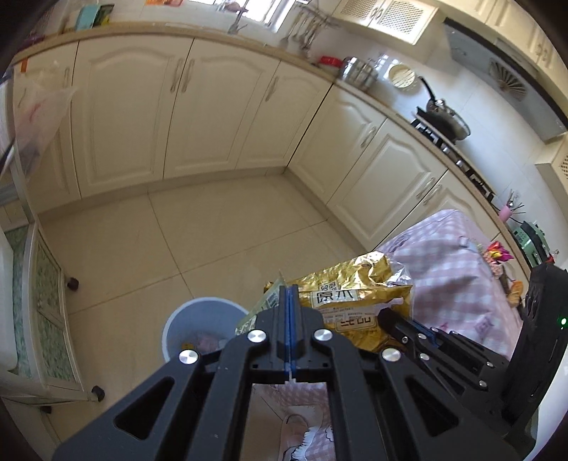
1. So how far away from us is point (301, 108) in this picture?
110.0 cm
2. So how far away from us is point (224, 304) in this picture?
50.7 cm
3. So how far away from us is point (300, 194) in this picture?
147.5 cm
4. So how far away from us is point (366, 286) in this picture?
16.6 cm
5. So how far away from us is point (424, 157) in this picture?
85.7 cm
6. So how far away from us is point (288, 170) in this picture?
150.3 cm
